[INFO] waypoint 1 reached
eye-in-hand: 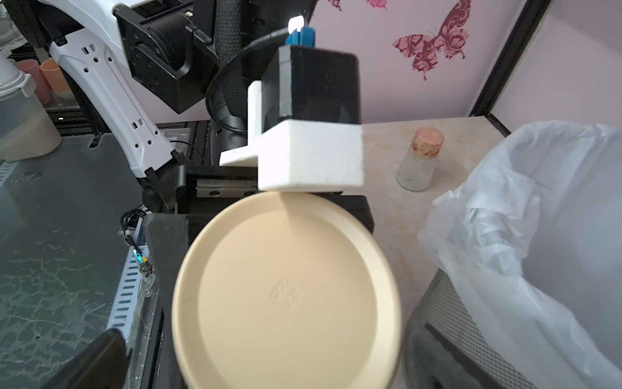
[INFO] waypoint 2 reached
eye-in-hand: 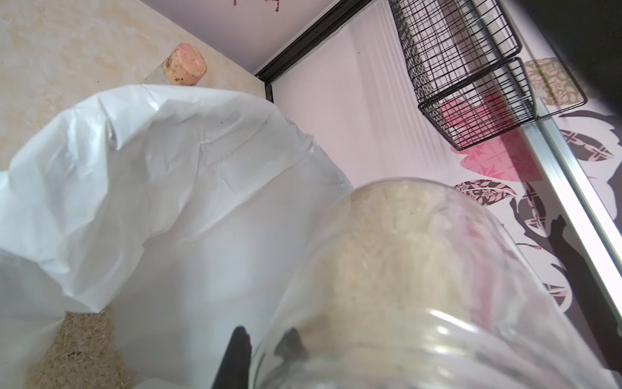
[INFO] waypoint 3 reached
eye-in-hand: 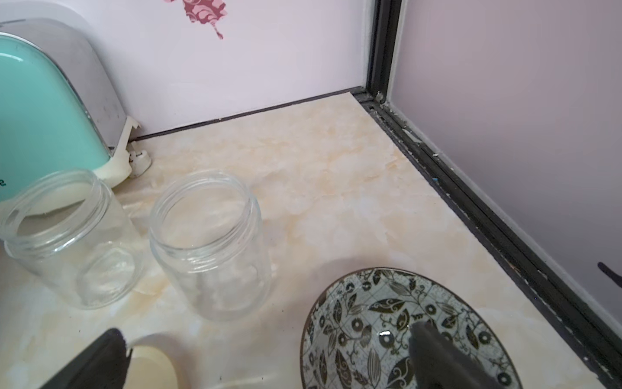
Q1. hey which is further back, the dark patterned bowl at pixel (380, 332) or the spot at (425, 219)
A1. spot at (425, 219)

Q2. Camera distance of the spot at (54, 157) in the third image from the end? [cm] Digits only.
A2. 61.3

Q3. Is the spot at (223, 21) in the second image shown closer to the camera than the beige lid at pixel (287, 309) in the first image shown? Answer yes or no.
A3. No

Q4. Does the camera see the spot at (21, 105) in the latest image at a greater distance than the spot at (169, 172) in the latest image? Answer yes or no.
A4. No

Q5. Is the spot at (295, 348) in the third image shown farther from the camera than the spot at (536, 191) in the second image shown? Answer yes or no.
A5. No

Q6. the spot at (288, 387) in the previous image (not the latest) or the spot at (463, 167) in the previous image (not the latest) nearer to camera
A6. spot at (288, 387) in the previous image (not the latest)

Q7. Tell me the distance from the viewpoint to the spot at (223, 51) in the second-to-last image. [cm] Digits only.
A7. 65.4

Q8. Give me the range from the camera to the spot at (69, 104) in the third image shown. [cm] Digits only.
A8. 28.0

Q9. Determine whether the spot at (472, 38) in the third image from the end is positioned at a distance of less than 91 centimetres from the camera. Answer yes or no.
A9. Yes

